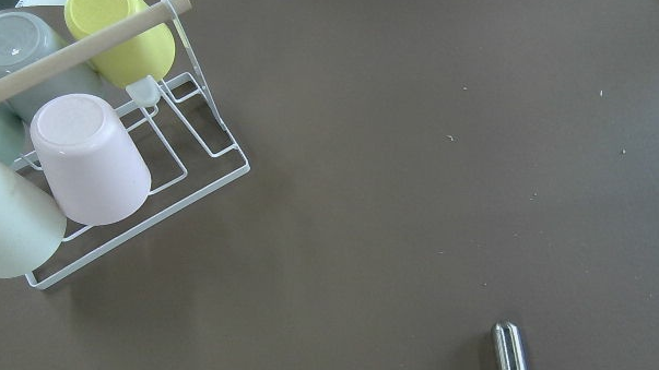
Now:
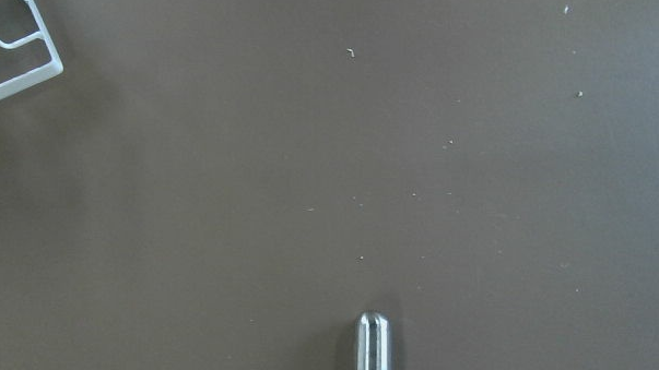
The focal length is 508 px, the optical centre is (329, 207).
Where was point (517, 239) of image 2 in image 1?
[598, 260]
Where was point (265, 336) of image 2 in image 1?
[424, 347]
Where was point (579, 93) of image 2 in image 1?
[623, 151]
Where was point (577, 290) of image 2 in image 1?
[651, 294]
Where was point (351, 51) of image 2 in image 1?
[450, 137]
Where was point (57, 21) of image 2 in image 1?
[241, 136]
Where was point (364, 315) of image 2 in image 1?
[497, 325]
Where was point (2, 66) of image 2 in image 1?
[208, 169]
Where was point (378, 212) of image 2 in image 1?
[492, 249]
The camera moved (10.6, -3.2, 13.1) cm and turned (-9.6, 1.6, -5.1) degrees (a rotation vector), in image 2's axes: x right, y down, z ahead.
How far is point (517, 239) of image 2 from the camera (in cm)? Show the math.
Same point in image 1: (598, 260)
Lens distortion: small
With the camera's turn undone = (598, 260) rotated by (9.6, -1.6, 5.1) degrees = (576, 197)
Parallax in x = 576 - 517 = 59 px
Pixels from centre = 576 - 329 = 247 px
Depth = (focal length × move right - pixels from centre × move ahead) / parallax = (508 × 10.6 - 247 × 13.1) / 59 = (5384.8 - 3235.7) / 59 = 2149.1 / 59 = 36.4 cm
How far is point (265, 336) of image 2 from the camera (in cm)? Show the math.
Same point in image 1: (424, 347)
Lens distortion: small
With the camera's turn undone = (424, 347) rotated by (9.6, -1.6, 5.1) degrees = (398, 265)
Parallax in x = 398 - 265 = 133 px
Pixels from centre = 398 - 329 = 69 px
Depth = (focal length × move right - pixels from centre × move ahead) / parallax = (508 × 10.6 - 69 × 13.1) / 133 = (5384.8 - 903.9) / 133 = 4480.9 / 133 = 33.7 cm
